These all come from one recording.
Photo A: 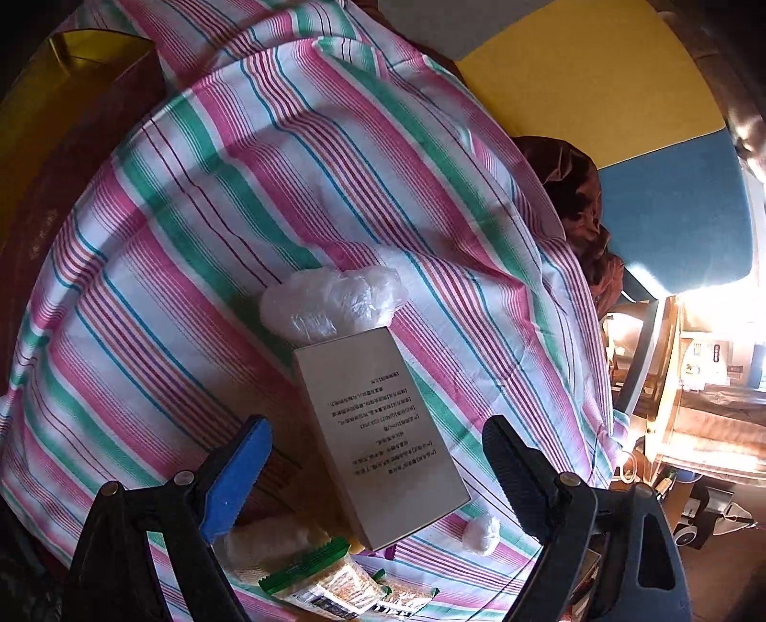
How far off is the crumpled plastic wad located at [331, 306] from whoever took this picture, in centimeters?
13.8 centimetres
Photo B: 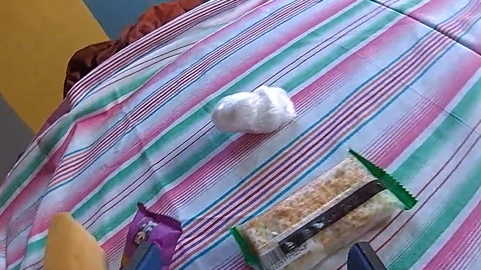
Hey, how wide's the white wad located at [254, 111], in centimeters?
3.6 centimetres
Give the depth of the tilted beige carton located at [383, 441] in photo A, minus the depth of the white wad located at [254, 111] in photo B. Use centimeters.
-11.1 centimetres
